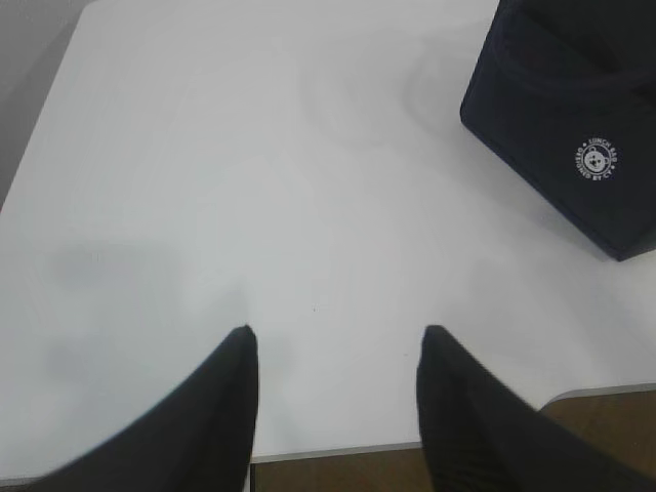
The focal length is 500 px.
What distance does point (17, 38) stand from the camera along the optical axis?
613mm

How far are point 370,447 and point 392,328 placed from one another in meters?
0.086

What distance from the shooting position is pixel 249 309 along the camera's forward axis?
38.3 centimetres

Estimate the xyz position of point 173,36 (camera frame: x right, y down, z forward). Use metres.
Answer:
(-0.182, -0.228, 0.601)

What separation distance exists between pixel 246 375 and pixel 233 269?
30.8cm

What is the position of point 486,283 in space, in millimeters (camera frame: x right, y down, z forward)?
(126, 43, 401)

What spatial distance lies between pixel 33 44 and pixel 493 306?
0.617m

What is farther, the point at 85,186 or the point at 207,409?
the point at 85,186

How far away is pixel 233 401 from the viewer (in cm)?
9.3

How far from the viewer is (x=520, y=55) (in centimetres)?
40.4

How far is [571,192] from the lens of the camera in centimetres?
42.4

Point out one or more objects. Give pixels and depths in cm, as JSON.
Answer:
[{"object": "bag", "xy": [574, 114], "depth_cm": 38.7}]

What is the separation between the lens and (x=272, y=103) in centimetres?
53.1

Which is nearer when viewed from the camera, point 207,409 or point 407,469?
point 207,409

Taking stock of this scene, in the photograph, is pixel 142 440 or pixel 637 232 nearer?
pixel 142 440

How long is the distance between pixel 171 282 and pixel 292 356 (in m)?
0.114

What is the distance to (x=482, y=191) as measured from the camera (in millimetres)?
461

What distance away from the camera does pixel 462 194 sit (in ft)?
1.506
